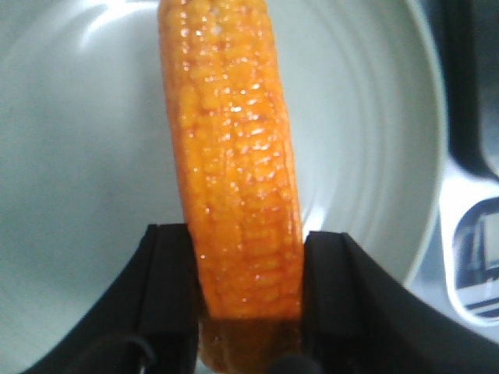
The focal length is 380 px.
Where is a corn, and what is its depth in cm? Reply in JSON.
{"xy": [228, 112], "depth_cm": 9.8}
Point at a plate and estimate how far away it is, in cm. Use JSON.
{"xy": [87, 167], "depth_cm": 14.7}
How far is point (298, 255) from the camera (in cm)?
10.1
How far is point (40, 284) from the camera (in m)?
0.145
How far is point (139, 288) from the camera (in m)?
0.085
